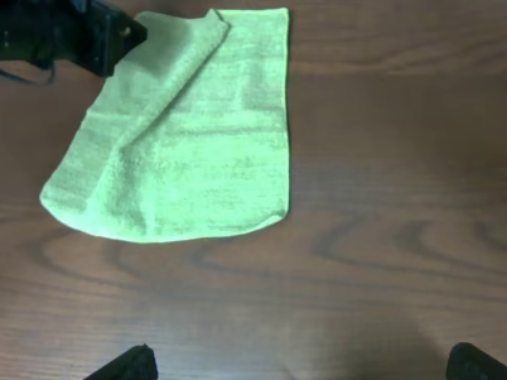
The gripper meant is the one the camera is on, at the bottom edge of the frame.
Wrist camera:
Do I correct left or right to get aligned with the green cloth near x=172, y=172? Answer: left
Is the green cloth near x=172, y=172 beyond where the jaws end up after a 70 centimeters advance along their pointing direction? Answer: no
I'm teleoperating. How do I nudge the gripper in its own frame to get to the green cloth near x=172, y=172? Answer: left 14.8 centimeters, down 7.0 centimeters, forward 38.7 centimeters
